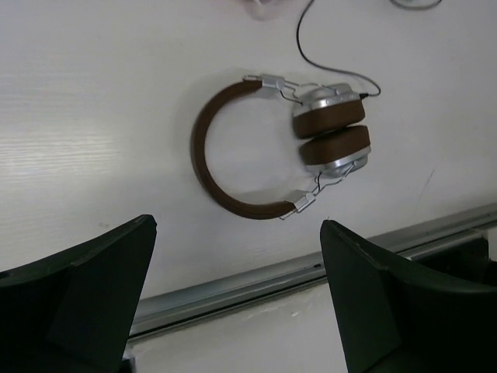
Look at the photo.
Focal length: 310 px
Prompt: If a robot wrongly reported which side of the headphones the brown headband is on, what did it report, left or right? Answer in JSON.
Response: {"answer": "right"}

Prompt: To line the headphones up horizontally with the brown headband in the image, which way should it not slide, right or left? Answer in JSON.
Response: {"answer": "right"}

